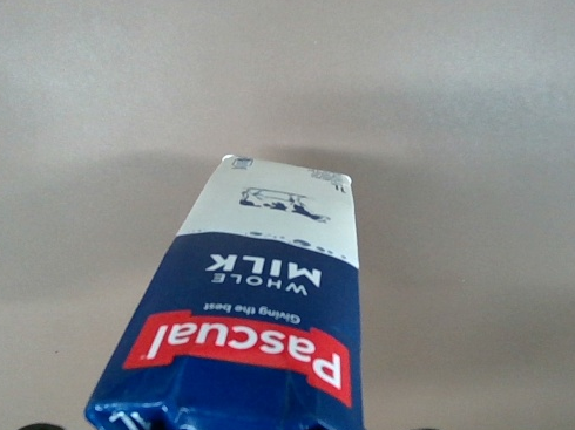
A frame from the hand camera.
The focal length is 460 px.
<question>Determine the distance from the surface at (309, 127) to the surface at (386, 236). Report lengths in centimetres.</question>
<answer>approximately 11.5 centimetres</answer>
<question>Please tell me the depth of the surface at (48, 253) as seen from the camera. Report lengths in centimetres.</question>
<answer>approximately 36.6 centimetres</answer>
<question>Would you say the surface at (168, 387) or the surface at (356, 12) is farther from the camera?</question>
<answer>the surface at (356, 12)</answer>
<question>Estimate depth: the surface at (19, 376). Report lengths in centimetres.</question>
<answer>approximately 39.0 centimetres</answer>
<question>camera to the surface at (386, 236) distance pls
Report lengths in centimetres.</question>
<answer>approximately 39.4 centimetres</answer>
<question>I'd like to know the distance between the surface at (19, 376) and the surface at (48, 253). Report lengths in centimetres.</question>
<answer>approximately 12.5 centimetres</answer>
